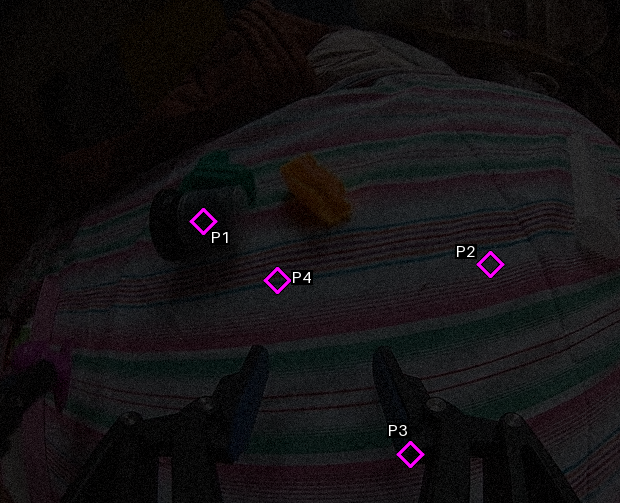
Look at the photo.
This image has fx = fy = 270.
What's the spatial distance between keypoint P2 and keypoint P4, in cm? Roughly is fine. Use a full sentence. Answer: Keypoint P4 lies at a distance from keypoint P2 of about 14 cm.
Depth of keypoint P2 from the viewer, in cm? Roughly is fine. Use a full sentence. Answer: In this image, the depth of keypoint P2 is roughly 14 cm.
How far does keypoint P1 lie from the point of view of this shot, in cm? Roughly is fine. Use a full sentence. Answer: From the lens, keypoint P1 is about 17 cm away.
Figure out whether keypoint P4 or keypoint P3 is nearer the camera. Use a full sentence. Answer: In this photo, of keypoint P3 and keypoint P4, the one closer to the camera is keypoint P3.
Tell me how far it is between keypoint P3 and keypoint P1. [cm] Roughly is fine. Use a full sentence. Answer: Measured point to point, keypoint P3 and keypoint P1 are 17 cm apart.
